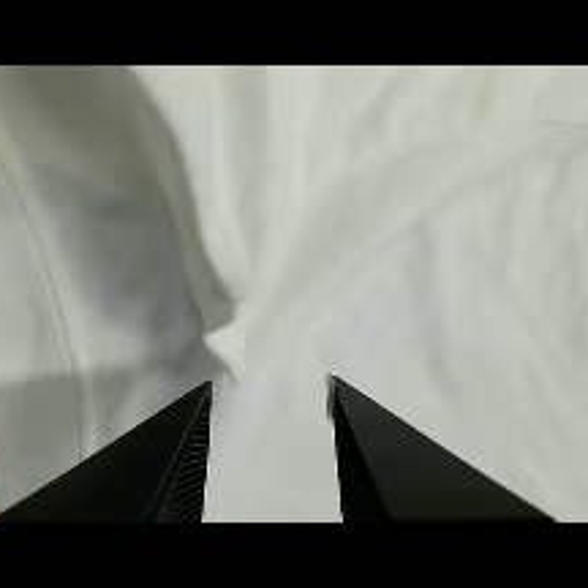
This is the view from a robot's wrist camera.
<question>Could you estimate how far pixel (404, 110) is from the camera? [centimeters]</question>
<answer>That's 24.3 cm.</answer>
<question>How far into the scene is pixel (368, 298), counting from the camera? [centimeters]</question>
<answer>It's 25.8 cm away.</answer>
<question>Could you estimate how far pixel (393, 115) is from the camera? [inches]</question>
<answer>9.5 in from the camera.</answer>
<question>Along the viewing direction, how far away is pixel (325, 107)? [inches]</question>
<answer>Depth: 8.9 in.</answer>
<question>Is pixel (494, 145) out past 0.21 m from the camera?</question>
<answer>yep</answer>
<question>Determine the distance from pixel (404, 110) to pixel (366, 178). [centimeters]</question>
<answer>About 2.8 cm, straight-line.</answer>
